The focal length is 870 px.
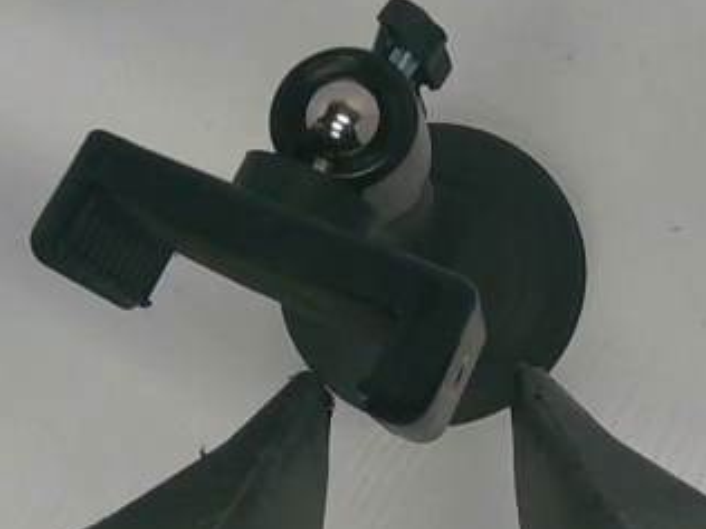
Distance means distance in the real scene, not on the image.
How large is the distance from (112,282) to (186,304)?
0.589ft

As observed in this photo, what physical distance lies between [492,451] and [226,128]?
0.162 meters

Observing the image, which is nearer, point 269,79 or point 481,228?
point 481,228

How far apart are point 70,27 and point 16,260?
0.098 m

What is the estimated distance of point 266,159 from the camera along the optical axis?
0.152m

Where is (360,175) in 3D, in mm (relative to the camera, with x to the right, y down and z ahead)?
(2, -16, 154)

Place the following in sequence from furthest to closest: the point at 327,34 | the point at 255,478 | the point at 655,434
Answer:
the point at 327,34 → the point at 655,434 → the point at 255,478

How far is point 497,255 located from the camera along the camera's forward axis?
309 millimetres

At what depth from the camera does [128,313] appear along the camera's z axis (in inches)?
13.46

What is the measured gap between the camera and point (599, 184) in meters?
0.320

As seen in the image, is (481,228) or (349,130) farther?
(481,228)

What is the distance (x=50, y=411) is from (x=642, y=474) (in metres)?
0.289

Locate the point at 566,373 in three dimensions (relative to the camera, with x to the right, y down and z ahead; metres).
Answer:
(0.077, 0.040, 0.310)

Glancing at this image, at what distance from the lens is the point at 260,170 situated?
0.496 feet

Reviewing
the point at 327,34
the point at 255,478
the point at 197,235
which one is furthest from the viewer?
the point at 327,34

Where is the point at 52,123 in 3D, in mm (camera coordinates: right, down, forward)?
(-120, -56, 363)

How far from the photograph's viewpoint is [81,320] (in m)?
0.344

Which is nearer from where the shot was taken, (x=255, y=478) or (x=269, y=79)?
(x=255, y=478)

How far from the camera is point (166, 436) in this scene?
33.0 centimetres

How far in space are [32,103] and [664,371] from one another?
0.269m

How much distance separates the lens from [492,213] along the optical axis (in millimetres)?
313

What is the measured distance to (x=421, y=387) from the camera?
130 mm

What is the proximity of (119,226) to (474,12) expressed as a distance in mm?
225
